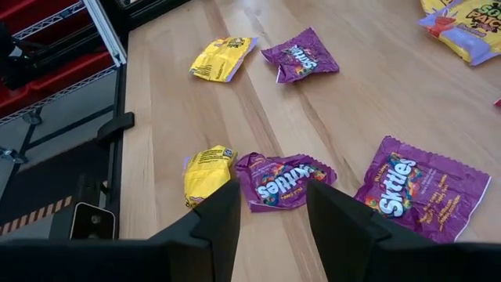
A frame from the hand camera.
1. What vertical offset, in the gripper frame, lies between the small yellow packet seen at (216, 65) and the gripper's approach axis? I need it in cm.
Up by 3.3 centimetres.
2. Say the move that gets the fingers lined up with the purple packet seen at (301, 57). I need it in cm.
Right by 4.9 centimetres, then up by 4.5 centimetres.
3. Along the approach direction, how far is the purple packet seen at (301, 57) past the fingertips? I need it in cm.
21.8 centimetres.
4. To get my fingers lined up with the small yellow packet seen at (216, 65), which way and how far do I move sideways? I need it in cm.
Left by 5.7 centimetres.
